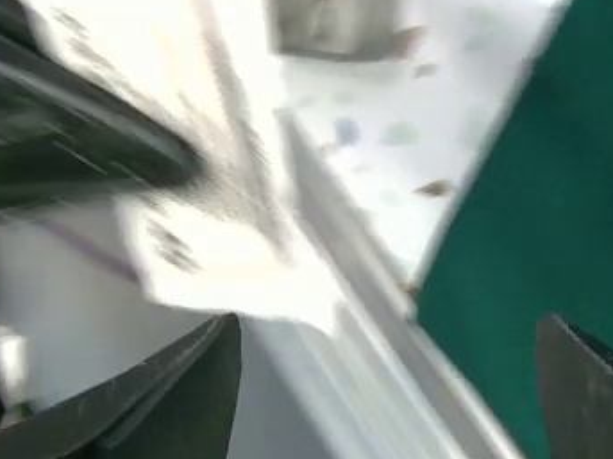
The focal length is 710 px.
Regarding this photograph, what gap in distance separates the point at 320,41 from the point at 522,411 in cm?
21.4

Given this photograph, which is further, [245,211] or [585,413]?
[245,211]

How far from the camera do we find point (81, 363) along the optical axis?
2.311 feet

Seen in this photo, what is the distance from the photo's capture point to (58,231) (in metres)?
0.69

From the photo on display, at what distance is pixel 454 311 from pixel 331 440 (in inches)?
5.55

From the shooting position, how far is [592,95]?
10.53 inches

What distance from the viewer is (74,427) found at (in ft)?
0.30

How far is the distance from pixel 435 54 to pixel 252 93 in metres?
0.18

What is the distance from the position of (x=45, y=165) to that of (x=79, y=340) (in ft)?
1.81

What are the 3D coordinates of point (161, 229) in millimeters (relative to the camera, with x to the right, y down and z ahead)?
(-38, 0, 192)

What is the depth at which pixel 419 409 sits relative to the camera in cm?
37.3

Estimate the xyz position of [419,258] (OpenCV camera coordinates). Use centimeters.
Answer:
(5.8, 1.5, 35.5)

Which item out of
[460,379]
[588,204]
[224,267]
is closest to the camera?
[224,267]

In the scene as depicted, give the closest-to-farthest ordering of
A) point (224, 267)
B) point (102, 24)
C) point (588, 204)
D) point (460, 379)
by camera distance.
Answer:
point (102, 24)
point (224, 267)
point (588, 204)
point (460, 379)

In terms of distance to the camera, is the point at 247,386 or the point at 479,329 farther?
the point at 247,386

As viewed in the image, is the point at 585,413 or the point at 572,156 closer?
the point at 585,413

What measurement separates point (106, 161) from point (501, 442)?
0.811 ft

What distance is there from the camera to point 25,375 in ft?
2.70

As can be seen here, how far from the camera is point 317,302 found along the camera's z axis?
196mm

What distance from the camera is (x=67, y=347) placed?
72.0 centimetres

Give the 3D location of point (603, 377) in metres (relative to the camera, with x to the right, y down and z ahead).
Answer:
(0.044, 0.022, 0.100)

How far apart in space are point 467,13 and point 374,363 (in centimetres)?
19.5

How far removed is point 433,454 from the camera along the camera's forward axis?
37.2cm
